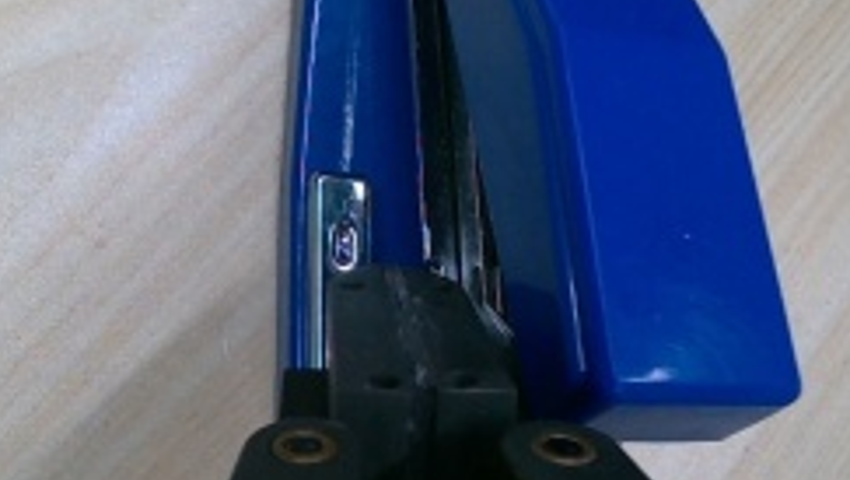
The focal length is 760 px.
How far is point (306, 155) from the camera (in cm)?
12.0
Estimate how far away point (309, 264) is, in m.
0.113
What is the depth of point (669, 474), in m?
0.138
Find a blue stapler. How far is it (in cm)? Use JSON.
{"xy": [564, 113], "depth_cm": 8.6}
